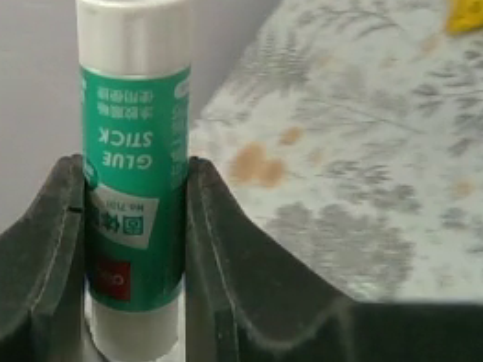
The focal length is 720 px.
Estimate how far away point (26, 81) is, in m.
0.764
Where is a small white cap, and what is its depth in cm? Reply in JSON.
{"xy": [131, 337], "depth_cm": 12.9}
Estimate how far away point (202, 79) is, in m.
0.837
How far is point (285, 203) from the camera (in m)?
0.617
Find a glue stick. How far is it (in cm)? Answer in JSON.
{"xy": [134, 19], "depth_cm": 11.4}
